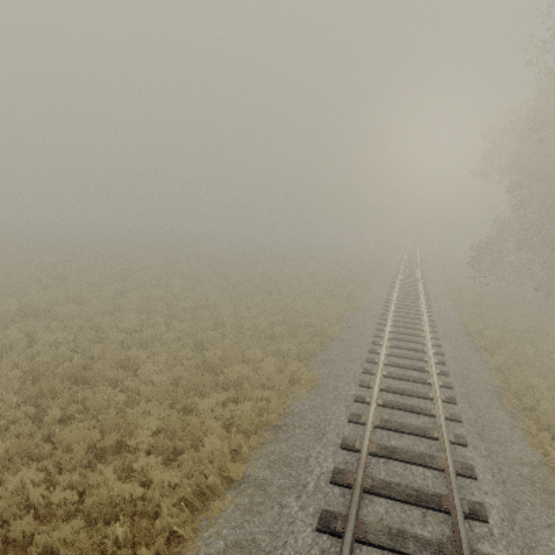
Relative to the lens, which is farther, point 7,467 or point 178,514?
point 7,467

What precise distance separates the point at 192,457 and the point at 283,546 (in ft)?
10.4

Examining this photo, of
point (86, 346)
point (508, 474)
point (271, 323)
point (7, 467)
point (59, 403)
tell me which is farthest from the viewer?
point (271, 323)

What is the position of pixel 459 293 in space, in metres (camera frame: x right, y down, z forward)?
(13.16, 1.32, 32.06)

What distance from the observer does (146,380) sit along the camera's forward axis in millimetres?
11930

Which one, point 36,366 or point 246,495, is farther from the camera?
point 36,366

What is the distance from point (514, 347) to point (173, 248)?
3433 cm

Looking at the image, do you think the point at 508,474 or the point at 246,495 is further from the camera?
the point at 508,474

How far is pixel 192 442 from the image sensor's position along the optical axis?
883 cm

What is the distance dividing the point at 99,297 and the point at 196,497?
15.6 meters

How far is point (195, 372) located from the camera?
12.7 metres

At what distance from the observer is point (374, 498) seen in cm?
687

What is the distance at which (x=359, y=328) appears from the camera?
18551mm

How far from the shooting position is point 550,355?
17.5m

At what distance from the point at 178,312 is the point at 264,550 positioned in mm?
13977

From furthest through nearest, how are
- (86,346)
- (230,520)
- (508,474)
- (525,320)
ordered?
1. (525,320)
2. (86,346)
3. (508,474)
4. (230,520)

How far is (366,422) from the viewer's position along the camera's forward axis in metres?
9.41

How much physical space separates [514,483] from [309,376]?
5.43m

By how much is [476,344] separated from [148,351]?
523 inches

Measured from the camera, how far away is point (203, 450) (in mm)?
8187
